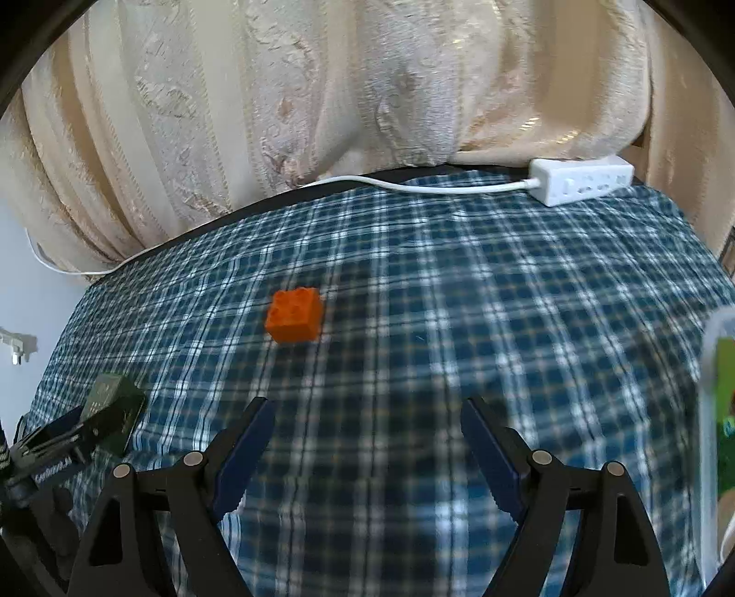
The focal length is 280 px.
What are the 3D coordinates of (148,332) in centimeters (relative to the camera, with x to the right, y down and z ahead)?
(-24.4, 1.1, 24.4)

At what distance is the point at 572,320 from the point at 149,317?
16.02 inches

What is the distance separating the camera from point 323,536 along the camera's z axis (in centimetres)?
10.6

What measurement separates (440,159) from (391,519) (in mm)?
341

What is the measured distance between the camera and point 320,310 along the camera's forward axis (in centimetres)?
19.6

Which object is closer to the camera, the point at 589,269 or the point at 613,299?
the point at 613,299

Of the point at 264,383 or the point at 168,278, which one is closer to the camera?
the point at 264,383

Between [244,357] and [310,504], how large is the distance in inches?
4.49

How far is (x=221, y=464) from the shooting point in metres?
0.066

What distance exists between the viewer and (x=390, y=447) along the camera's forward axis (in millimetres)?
130

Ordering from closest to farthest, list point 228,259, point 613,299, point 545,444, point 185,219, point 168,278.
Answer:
1. point 545,444
2. point 613,299
3. point 228,259
4. point 168,278
5. point 185,219

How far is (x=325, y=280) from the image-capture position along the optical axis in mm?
222

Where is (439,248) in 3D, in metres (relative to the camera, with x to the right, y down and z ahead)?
(0.056, -0.060, 0.218)

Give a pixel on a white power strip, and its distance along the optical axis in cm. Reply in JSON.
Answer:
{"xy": [581, 179], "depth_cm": 21.1}

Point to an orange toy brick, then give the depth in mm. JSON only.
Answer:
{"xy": [295, 315], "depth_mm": 175}

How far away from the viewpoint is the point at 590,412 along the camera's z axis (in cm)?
11.2

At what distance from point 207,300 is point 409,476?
0.239 meters

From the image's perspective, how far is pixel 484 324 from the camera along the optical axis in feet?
0.538

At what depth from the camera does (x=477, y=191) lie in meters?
0.238

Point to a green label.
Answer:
(720, 436)
